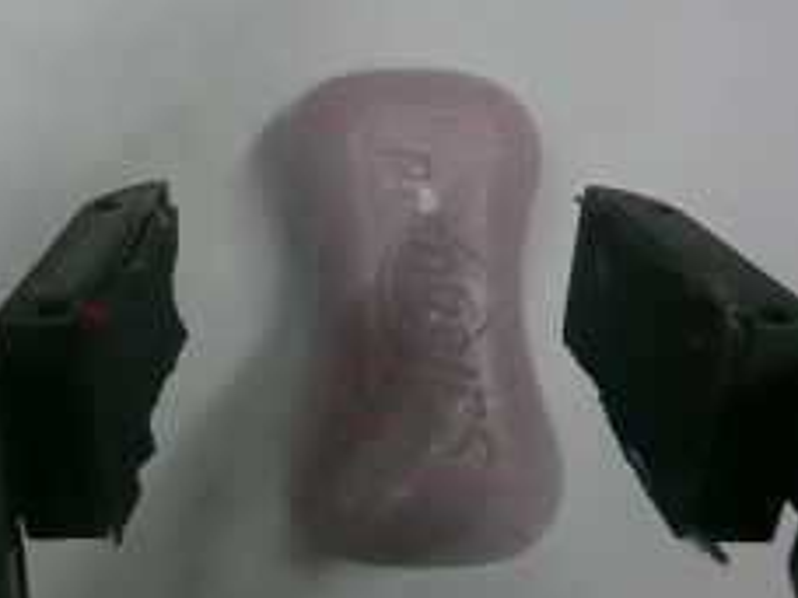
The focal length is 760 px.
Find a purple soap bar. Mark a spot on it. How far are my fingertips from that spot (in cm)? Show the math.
Where the fingertips would meet: pixel (369, 267), depth ≈ 11.4 cm
Purple soap bar: pixel (425, 487), depth ≈ 12.8 cm
Ahead = object depth - fingertip depth = 12.8 - 11.4 = 1.4 cm
Right of the fingertips ≈ 1.1 cm
Down from the fingertips ≈ 3.8 cm
Total distance = √(ahead² + right² + down²) = √(1.4² + 1.1² + 3.8²) = 4.2 cm
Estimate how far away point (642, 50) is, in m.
0.179
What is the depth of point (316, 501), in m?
0.132
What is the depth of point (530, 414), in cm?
13.2
